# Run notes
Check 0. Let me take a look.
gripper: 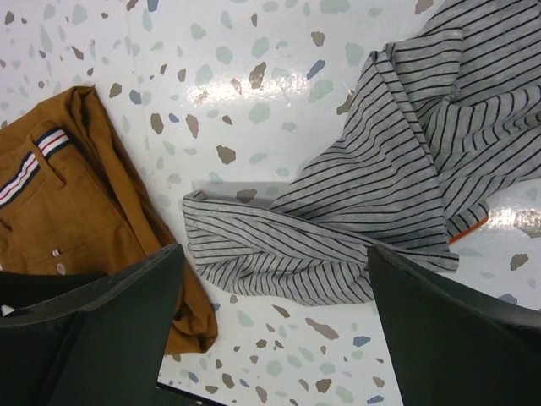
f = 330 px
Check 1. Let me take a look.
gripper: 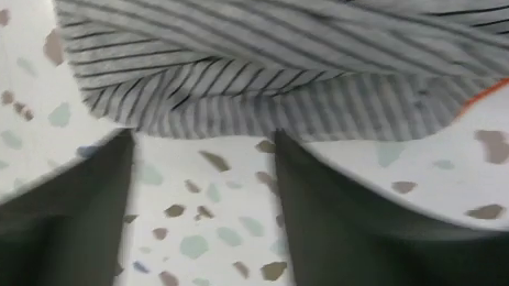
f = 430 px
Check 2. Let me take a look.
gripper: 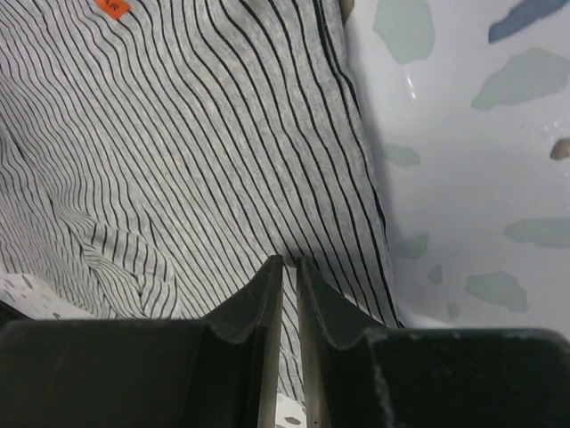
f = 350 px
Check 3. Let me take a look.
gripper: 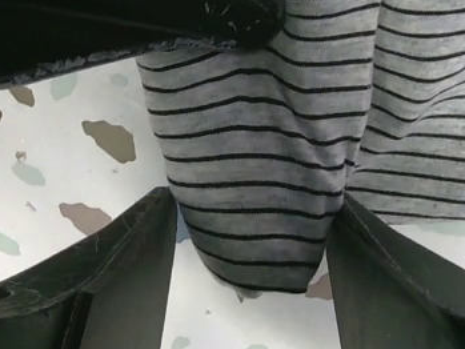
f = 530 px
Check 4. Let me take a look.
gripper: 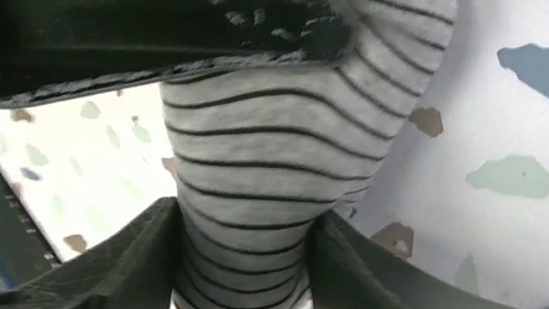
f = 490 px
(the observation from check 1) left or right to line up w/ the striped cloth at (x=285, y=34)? For the striped cloth at (x=285, y=34), it's right.
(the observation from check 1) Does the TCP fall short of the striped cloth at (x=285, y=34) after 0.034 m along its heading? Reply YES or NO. NO
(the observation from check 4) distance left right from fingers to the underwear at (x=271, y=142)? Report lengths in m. Close to 0.007 m to the right.
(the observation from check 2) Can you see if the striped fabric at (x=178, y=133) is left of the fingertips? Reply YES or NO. YES
